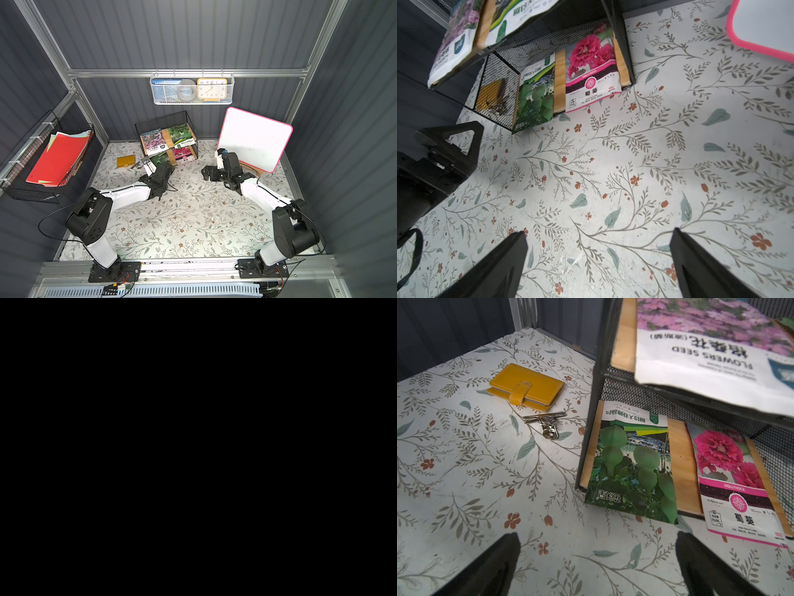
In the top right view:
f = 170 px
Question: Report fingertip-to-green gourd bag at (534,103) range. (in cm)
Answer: 35.6

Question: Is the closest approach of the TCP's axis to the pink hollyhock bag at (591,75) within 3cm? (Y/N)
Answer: N.

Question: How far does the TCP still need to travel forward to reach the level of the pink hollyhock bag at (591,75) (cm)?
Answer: 28.9

